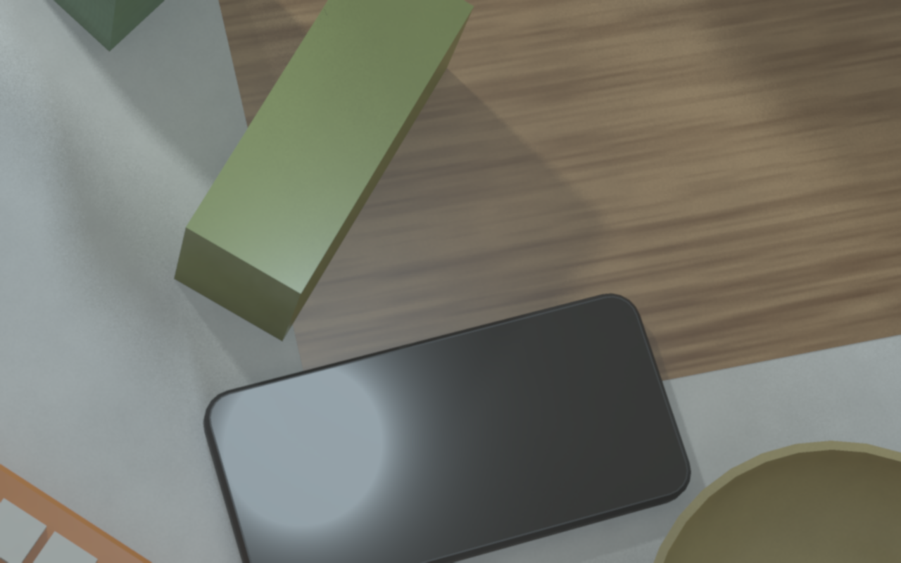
Estimate the distance between the camera and the block at (316, 155). Reply in plain English.
Answer:
The depth of the block at (316, 155) is 86.2 cm.
So how far away from us is the phone at (451, 442) in this picture? Reply in plain English.
Answer:
From the lens, the phone at (451, 442) is about 89.0 cm away.
How much distance separates the camera from the spot at pixel (631, 465)? Reply in plain English.
Answer:
The range from the camera to the spot at pixel (631, 465) is 89.7 cm.
